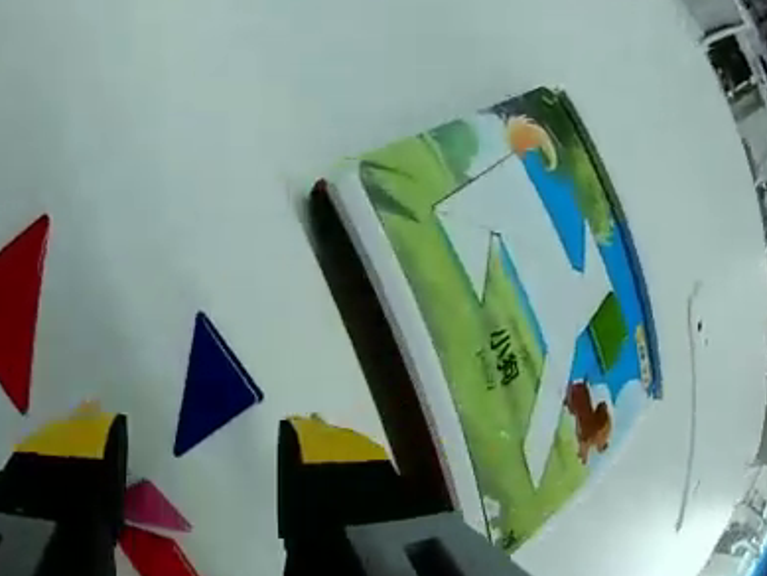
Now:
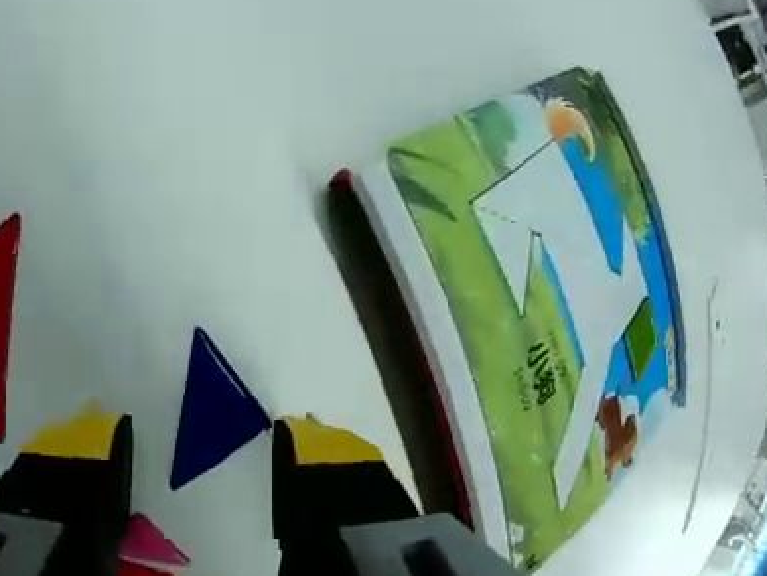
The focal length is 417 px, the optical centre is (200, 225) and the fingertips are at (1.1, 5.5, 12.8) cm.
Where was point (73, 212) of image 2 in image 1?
[93, 213]
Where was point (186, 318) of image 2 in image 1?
[188, 307]
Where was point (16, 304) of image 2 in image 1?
[43, 295]
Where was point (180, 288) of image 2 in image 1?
[183, 282]
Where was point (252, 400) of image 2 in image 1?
[245, 374]
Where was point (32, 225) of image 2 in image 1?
[60, 224]
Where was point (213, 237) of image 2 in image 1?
[211, 238]
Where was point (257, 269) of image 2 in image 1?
[248, 264]
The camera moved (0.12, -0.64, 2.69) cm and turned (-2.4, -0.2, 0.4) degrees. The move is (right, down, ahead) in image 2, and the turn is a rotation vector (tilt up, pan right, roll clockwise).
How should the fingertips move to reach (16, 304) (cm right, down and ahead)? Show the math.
Match in image 1: (43, 295)
Lens distortion: too large to triangulate
Depth by eye ~ 13.4 cm
Right of the camera ~ -6.4 cm
Down from the camera ~ 2.8 cm
From the fingertips = (right, down, depth) - fingertips = (-6.4, 2.8, 13.4) - (1.1, 5.5, 12.8) = (-7.5, -2.7, 0.6) cm
Between the fingers? no
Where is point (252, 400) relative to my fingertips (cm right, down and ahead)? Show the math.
Match in image 1: (245, 374)
Lens distortion: small
Without the rotation = (245, 374) rotated by (2.4, 0.2, -0.4) degrees = (247, 354)
Parallax in y = 354 - 400 = -46 px
Pixels from centre = 354 - 225 = 129 px
Depth = (focal length * move down - pixels from centre * move ahead) / parallax = (417 * (-0.64) - 129 * 2.69) / (-46) = (-266.88 - 347.01) / (-46) = -613.89 / (-46) = 13.3 cm
Right of the camera ~ 1.8 cm
Down from the camera ~ 6.0 cm
From the fingertips = (right, down, depth) - fingertips = (1.8, 6.0, 13.3) - (1.1, 5.5, 12.8) = (0.7, 0.5, 0.5) cm
Between the fingers? maybe
